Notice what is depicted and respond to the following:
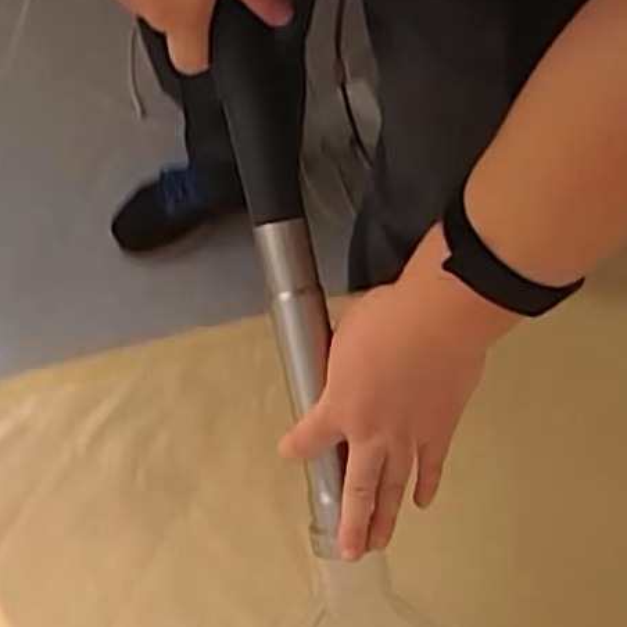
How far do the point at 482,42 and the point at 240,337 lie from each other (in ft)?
1.005

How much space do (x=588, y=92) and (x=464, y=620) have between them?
18.64 inches

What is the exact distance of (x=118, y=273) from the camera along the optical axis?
3.922 feet

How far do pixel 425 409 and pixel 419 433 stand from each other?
19 millimetres

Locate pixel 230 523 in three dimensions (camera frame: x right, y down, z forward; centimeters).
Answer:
(-6.3, 16.2, 66.0)

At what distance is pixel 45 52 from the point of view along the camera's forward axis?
4.064ft

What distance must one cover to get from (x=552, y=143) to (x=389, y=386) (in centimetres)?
18.0

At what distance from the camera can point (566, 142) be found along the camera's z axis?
344mm

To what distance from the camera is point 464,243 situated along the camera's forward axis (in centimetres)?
40.2

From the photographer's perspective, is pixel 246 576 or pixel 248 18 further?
pixel 246 576

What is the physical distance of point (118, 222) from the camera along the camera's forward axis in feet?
3.800

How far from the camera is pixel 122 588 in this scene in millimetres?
640

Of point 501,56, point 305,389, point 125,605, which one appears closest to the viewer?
point 501,56

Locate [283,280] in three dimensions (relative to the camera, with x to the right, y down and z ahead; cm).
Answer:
(-1.8, -1.8, 52.5)

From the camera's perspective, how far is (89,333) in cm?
117.0

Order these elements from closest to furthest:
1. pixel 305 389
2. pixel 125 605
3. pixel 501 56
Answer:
pixel 501 56, pixel 305 389, pixel 125 605

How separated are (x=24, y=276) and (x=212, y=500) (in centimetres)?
62.8

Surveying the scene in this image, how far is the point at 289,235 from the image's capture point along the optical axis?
52.3cm

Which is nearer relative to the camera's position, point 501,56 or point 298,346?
point 501,56

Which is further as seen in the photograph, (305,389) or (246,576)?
(246,576)

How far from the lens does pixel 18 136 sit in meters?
1.221

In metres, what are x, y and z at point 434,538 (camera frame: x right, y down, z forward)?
(0.099, 0.185, 0.703)

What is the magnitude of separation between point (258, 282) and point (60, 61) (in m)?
0.416
